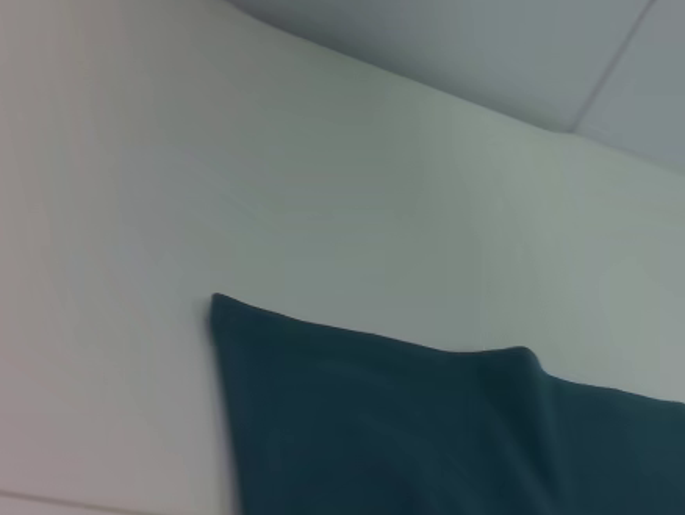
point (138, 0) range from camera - 75.8 centimetres.
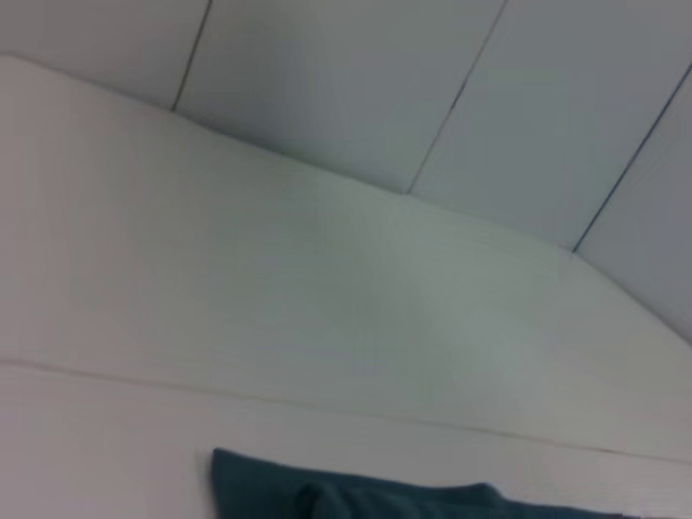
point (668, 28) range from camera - 107.5 centimetres.
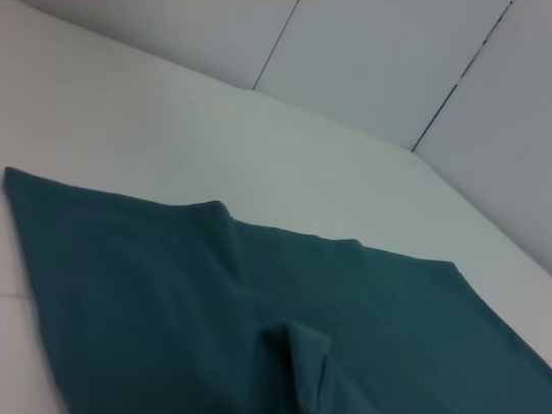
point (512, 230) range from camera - 106.6 centimetres.
